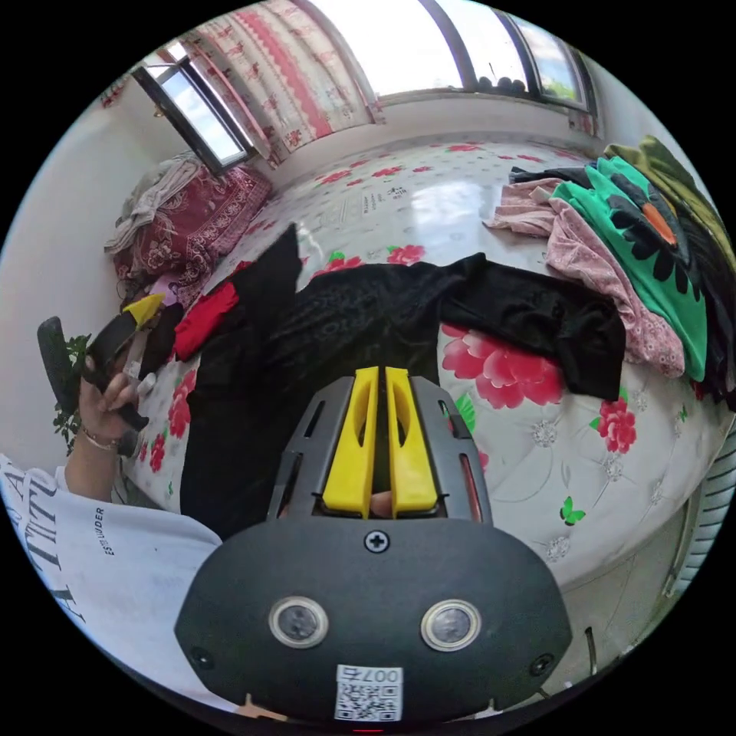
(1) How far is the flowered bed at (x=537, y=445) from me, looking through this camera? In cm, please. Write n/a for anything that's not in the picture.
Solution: 19.9 cm
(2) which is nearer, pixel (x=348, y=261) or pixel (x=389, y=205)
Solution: Pixel (x=348, y=261)
